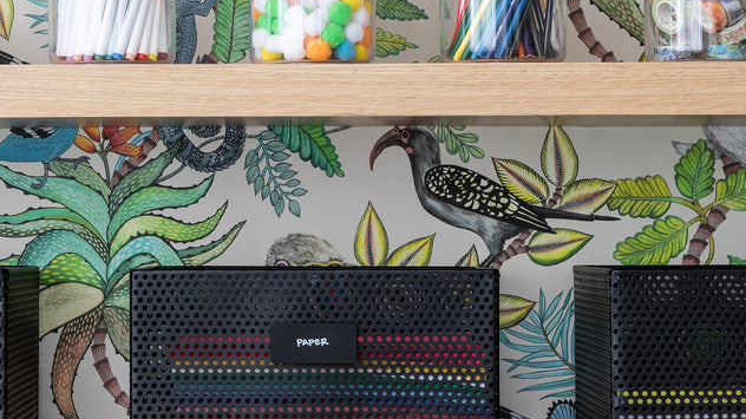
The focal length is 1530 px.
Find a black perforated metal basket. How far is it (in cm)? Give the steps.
Pixel: (314, 362)
Endpoints: (130, 362), (495, 359)
Size in pixels = √((495 − 130)² + (362 − 359)²) = 365 px
Actual size ≈ 33.9 cm
Distance from the camera = focal length × actual size / size in pixels = 1530 × 33.9 / 365 = 142.1 cm
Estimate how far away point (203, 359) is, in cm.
142.5
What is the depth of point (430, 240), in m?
1.61
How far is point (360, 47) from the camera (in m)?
1.41
